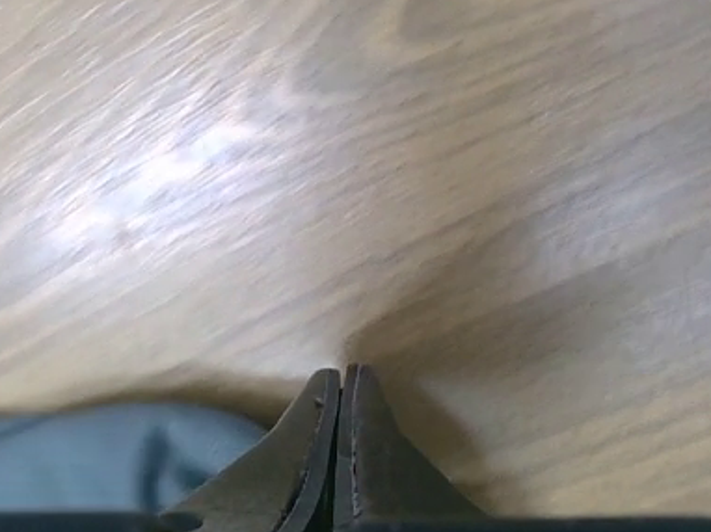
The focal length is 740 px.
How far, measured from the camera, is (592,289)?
5.64 inches

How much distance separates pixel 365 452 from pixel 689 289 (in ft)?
0.261

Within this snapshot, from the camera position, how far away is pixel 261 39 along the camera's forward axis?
139 mm

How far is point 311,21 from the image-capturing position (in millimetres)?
137

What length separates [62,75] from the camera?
148 millimetres

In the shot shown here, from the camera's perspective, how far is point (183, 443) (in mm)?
168

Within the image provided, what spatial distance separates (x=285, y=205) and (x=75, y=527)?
11.8 centimetres

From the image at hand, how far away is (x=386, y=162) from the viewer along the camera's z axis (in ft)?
0.468

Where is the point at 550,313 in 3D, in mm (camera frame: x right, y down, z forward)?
(39, 10, 147)

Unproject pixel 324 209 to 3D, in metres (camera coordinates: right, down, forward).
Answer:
(-0.006, -0.011, 0.148)

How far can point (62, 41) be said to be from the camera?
14.5 cm

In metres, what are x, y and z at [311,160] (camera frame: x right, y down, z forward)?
(-0.009, -0.020, 0.145)

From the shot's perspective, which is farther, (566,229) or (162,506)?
(162,506)

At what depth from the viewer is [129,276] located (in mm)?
160

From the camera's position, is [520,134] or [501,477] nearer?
[520,134]

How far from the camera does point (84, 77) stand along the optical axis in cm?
14.7

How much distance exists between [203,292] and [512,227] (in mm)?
66

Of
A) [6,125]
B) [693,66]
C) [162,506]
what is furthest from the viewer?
[162,506]

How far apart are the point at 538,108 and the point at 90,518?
118 millimetres

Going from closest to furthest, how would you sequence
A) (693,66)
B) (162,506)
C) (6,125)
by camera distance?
(693,66), (6,125), (162,506)

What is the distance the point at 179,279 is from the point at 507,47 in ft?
0.267

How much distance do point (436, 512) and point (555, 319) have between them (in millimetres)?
78
